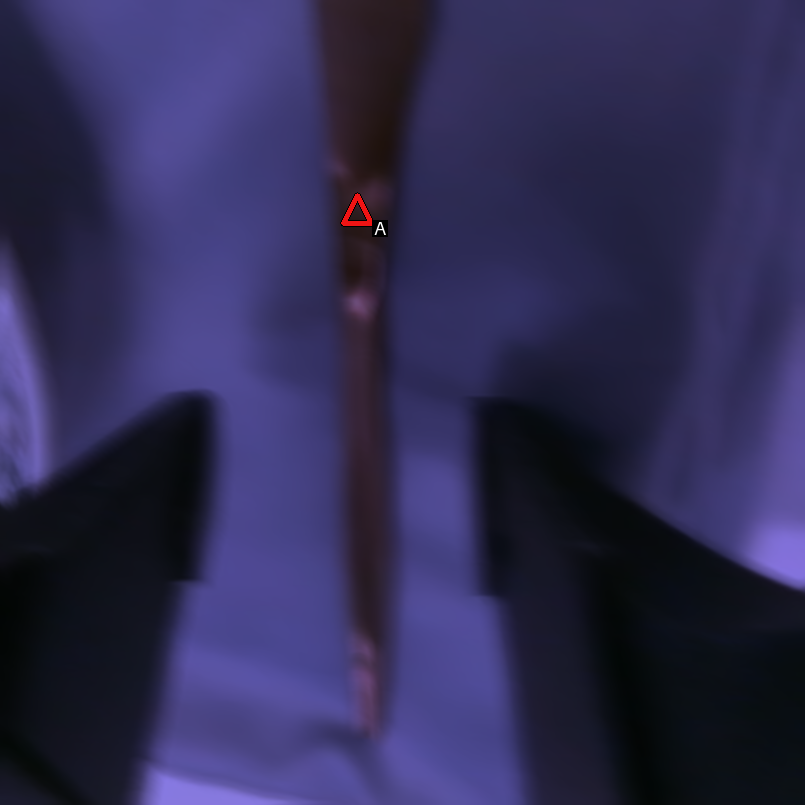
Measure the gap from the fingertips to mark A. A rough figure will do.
Around 3 cm

